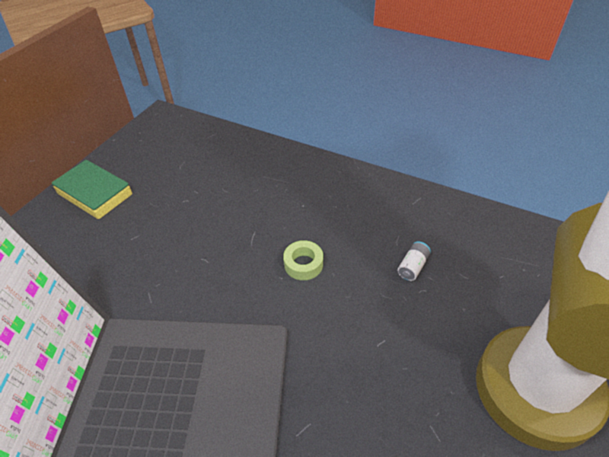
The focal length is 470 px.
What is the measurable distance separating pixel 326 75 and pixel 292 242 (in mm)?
1626

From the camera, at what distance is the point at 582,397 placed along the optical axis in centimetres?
44.8

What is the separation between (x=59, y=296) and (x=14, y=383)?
3.89 inches

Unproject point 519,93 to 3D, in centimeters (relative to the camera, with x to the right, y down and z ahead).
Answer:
(91.8, -57.7, 199.6)

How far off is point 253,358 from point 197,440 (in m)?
0.105

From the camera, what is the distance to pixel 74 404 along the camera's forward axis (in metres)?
0.513

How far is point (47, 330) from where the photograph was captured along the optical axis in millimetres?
485

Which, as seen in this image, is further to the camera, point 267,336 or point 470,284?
point 470,284

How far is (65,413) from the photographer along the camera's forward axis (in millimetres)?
497

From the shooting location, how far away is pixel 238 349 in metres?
0.555

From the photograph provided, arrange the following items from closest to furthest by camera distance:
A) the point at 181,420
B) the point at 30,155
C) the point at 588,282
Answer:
the point at 588,282 < the point at 181,420 < the point at 30,155

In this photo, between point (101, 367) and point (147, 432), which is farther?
point (101, 367)

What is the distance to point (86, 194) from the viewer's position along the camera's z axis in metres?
0.722

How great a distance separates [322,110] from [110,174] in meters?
1.323

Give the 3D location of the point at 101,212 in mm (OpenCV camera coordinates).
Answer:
(-311, -25, 716)

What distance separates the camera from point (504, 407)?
0.480 meters

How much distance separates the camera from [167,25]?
2.506m
